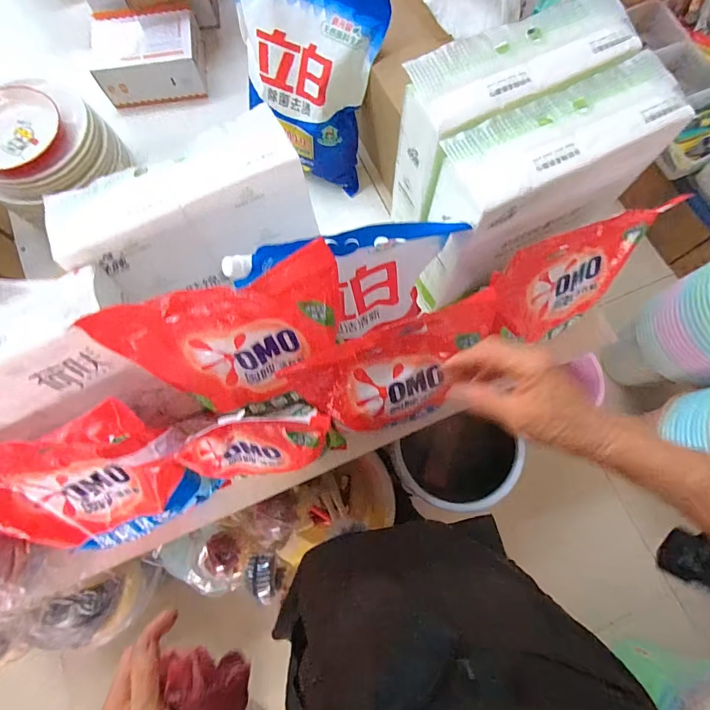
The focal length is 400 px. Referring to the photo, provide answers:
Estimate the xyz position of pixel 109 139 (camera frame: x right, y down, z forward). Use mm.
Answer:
(-487, -427, 788)

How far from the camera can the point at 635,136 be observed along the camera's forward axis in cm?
48.6

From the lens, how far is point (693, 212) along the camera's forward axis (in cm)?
122.7

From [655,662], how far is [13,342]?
51.93 inches

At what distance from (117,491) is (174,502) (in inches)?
3.33

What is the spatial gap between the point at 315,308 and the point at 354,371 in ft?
0.392

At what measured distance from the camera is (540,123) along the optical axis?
0.486 metres

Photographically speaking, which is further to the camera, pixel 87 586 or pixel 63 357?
pixel 87 586

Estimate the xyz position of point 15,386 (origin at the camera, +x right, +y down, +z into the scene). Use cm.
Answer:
(-39.0, 3.6, 45.6)

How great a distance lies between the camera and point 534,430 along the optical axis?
0.298m

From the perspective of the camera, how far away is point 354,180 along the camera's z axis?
881 mm

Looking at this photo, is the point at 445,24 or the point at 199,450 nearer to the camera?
the point at 199,450

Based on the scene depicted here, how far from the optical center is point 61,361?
0.450m

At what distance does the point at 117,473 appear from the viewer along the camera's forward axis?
56.7 cm

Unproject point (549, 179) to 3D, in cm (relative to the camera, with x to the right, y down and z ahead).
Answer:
(23.1, -20.9, 47.3)

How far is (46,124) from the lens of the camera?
28.90 inches

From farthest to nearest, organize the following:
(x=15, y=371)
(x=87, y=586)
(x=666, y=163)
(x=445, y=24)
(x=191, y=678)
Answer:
(x=666, y=163), (x=87, y=586), (x=445, y=24), (x=15, y=371), (x=191, y=678)

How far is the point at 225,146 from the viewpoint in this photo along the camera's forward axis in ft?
1.564

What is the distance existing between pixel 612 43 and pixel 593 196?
18.7cm

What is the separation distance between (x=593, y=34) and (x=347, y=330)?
1.691 ft

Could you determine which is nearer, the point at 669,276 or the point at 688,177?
the point at 688,177

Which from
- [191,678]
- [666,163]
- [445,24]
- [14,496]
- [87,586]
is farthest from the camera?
[666,163]

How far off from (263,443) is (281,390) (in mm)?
79
